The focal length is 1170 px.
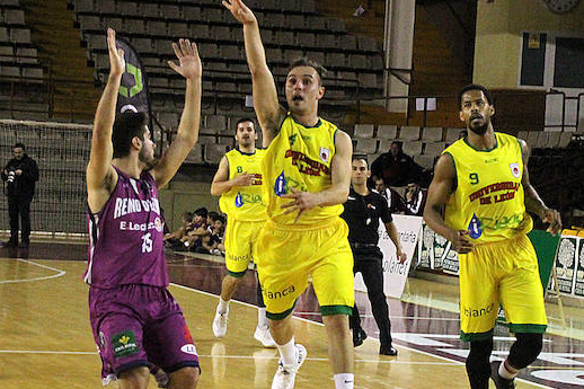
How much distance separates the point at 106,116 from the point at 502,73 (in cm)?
2249

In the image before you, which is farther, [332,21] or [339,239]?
[332,21]

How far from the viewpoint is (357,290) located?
1668 cm

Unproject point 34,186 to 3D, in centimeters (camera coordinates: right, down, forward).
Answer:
(-470, -14, 2132)

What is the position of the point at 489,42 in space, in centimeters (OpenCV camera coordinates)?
(461, -355, 2718)

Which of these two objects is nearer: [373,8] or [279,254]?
[279,254]

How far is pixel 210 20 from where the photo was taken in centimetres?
2868

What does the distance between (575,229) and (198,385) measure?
388 inches

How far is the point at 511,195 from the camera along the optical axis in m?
6.86

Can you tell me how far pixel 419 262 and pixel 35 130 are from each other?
9.12 meters

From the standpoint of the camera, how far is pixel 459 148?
691cm

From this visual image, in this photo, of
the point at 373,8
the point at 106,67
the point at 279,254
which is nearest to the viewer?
the point at 279,254

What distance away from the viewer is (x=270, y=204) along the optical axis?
675 cm

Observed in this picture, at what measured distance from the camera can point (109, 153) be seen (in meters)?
5.32

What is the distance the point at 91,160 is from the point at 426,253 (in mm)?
13643

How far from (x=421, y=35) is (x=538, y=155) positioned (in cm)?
1174

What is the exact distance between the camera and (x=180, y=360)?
18.0ft

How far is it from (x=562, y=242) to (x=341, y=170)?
31.7ft

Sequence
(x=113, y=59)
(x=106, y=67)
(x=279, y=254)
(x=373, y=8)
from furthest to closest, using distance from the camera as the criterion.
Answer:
(x=373, y=8) > (x=106, y=67) > (x=279, y=254) > (x=113, y=59)

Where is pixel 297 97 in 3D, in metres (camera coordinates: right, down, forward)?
(0.03, -0.54, 6.48)

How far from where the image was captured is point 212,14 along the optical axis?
28.9 meters

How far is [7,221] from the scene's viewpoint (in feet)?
77.7

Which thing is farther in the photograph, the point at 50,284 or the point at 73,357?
the point at 50,284
